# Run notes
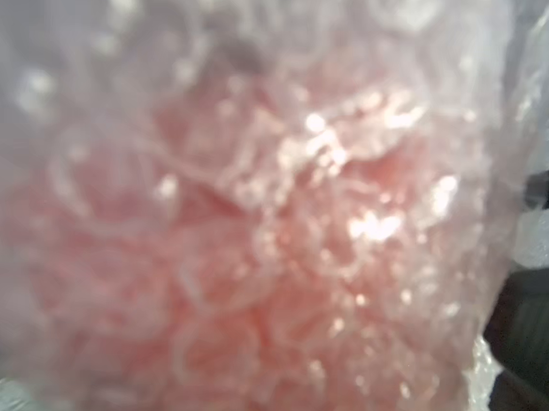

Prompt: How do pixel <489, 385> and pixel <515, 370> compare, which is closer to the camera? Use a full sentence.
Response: When pixel <489, 385> and pixel <515, 370> are compared by distance to the camera, the closer is pixel <515, 370>.

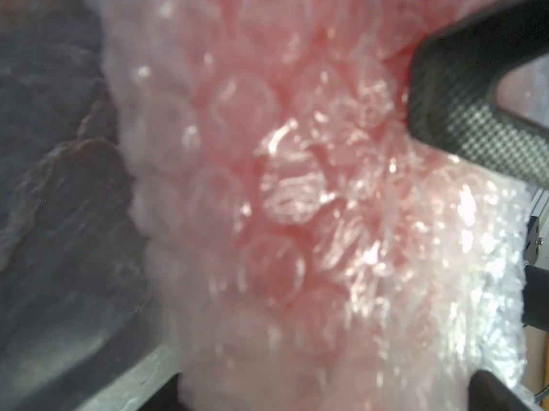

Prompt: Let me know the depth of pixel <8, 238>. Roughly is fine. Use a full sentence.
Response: The estimated depth of pixel <8, 238> from the camera is 0.09 metres.

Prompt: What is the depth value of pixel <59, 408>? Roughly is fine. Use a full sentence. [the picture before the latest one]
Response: The image puts pixel <59, 408> at a depth of 0.11 metres.

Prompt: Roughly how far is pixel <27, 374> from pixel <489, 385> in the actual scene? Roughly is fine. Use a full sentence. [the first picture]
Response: As the crow flies, pixel <27, 374> to pixel <489, 385> is 0.25 metres.

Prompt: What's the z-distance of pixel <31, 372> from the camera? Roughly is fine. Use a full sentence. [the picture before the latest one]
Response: Pixel <31, 372> sits 0.11 metres from the camera.

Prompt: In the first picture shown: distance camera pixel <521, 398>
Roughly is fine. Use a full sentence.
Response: Pixel <521, 398> has a depth from the camera of 0.07 metres.

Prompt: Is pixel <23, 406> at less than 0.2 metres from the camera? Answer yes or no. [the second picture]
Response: Yes

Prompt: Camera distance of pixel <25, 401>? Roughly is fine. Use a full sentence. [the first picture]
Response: The distance between the lens and pixel <25, 401> is 0.11 metres.

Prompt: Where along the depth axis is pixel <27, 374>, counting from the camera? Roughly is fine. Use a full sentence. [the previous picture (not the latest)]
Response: The estimated depth of pixel <27, 374> from the camera is 0.11 metres.

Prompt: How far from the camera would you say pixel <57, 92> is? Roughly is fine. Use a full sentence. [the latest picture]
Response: Seen from the camera, pixel <57, 92> lies at a depth of 0.09 metres.

